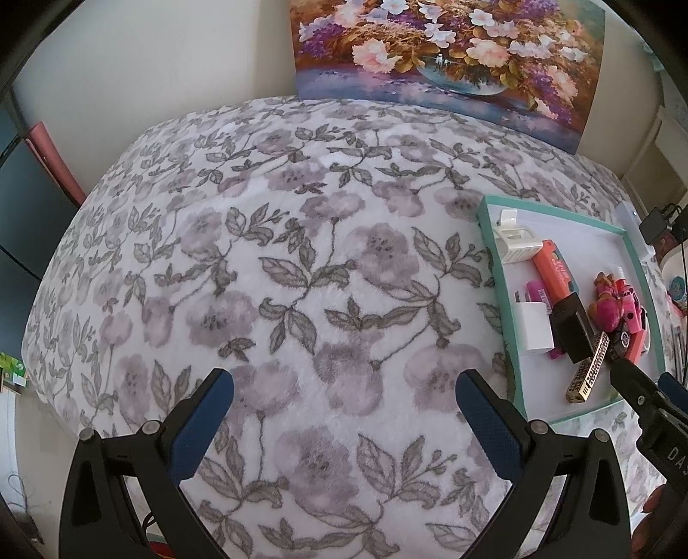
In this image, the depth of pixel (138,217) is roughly 30.9 centimetres.
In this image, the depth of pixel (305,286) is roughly 23.8 centimetres.
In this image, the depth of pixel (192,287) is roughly 24.6 centimetres.
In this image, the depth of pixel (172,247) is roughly 27.3 centimetres.
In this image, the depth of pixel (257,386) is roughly 20.1 centimetres.
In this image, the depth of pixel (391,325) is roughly 21.8 centimetres.
